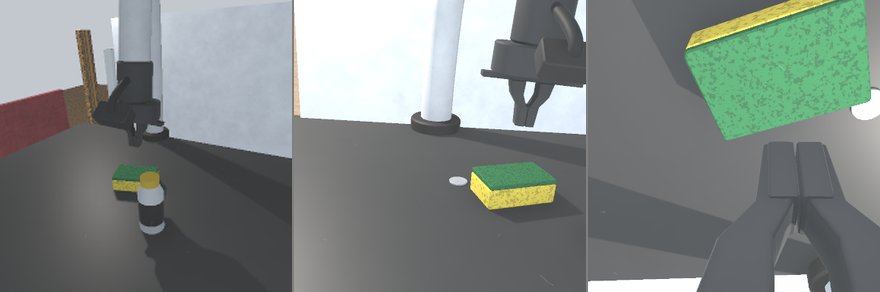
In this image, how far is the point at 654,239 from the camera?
29.7 cm

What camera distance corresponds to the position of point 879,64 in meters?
0.174

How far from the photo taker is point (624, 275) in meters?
0.341

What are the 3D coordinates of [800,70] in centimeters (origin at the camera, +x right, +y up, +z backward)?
(3.5, 3.9, -14.6)

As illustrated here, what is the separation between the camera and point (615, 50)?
0.177 m

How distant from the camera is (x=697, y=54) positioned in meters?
0.143

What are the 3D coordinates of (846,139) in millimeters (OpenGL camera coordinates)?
(85, 5, -211)

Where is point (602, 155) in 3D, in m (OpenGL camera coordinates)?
(-0.097, -0.007, -0.229)

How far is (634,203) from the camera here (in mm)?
263

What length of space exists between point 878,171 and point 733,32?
0.168 m

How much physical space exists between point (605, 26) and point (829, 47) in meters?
0.123

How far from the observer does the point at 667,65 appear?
181mm

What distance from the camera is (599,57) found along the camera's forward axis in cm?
18.0

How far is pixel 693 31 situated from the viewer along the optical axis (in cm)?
16.8
